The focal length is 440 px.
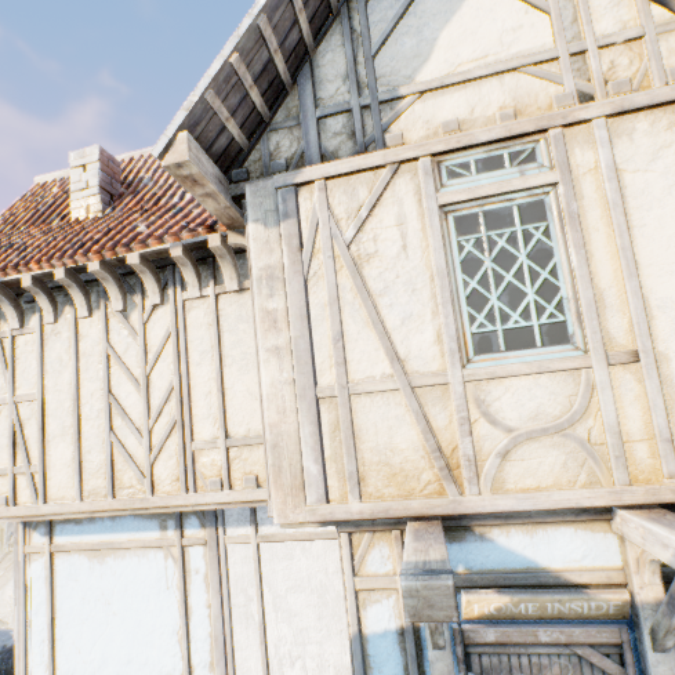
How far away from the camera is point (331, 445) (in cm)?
357

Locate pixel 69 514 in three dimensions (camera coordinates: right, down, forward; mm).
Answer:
(-3322, 2193, 5200)

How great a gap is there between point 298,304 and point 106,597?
4.89m

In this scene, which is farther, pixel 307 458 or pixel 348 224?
pixel 348 224

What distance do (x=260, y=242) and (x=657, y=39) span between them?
11.9 feet

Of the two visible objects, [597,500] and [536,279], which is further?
[536,279]

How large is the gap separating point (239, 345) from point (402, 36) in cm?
346

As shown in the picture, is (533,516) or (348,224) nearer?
(533,516)

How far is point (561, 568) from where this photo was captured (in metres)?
3.31

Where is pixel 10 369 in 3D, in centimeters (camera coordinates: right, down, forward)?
(-430, 42, 558)

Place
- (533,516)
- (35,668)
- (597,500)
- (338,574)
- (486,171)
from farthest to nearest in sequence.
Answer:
1. (35,668)
2. (338,574)
3. (486,171)
4. (533,516)
5. (597,500)

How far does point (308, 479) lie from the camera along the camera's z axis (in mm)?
3518

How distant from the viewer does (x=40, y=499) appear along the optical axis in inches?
205

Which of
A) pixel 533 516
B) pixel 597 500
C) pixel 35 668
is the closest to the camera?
pixel 597 500

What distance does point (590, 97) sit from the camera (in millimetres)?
3884

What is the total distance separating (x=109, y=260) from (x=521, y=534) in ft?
16.8

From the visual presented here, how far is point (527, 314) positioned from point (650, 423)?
1123 mm

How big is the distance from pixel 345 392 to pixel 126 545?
4.13m

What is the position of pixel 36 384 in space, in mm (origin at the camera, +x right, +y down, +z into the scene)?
(-3907, 615, 5517)

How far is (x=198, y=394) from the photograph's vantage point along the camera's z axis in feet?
16.7

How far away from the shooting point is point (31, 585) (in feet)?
18.7

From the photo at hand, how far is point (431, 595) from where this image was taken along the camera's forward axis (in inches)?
83.1

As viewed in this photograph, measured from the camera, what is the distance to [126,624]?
5.39 meters
